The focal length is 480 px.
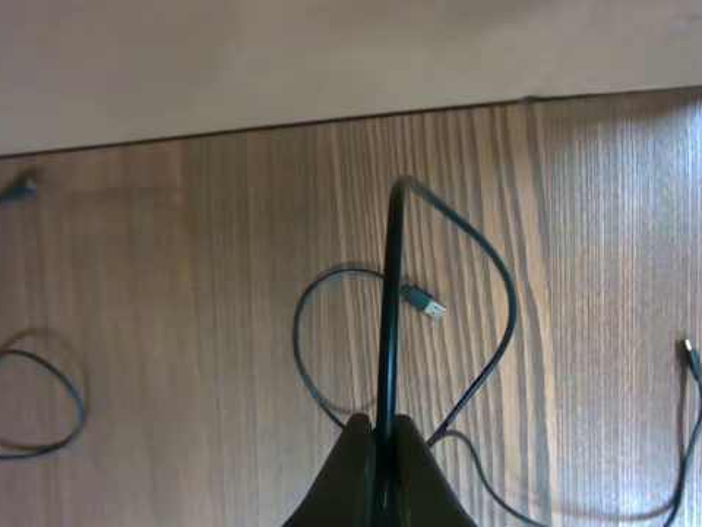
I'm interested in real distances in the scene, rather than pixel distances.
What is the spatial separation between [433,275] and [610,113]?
0.165m

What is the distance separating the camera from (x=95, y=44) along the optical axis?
0.204 m

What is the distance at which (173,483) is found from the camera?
38.9cm

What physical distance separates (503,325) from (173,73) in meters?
0.260

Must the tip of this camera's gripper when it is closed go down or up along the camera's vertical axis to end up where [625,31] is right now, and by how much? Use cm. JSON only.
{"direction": "up", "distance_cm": 14.3}

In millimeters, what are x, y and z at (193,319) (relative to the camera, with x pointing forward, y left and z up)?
(376, 121, -44)

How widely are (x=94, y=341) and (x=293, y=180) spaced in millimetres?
208

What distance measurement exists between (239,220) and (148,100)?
110 millimetres

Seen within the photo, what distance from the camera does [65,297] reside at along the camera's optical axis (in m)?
0.395

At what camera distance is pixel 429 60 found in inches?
9.46

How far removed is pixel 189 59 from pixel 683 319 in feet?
1.133

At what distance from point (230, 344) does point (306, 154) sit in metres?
0.156

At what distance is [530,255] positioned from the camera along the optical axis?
0.328m

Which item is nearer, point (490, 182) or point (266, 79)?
point (266, 79)

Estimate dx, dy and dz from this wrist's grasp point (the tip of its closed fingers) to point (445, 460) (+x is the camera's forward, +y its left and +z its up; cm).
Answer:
(25.4, -6.4, -11.2)

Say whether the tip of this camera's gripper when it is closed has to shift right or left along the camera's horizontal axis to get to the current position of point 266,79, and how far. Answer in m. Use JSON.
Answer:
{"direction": "left", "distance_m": 0.051}

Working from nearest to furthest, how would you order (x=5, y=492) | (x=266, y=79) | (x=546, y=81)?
(x=266, y=79) < (x=546, y=81) < (x=5, y=492)

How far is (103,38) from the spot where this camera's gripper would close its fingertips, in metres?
0.194

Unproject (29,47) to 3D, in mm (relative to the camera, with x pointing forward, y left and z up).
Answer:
(204, 133, 90)

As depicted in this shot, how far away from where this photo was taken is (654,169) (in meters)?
0.310

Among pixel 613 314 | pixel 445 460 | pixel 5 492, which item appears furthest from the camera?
pixel 5 492

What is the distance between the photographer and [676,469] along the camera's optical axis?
32.0cm

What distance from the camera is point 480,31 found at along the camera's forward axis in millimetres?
208

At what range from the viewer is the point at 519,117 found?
32.3 cm

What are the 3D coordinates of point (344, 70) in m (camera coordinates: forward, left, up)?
(0.249, 0.003, 0.101)

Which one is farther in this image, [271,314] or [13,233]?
[13,233]

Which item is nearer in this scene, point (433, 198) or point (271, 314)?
point (433, 198)
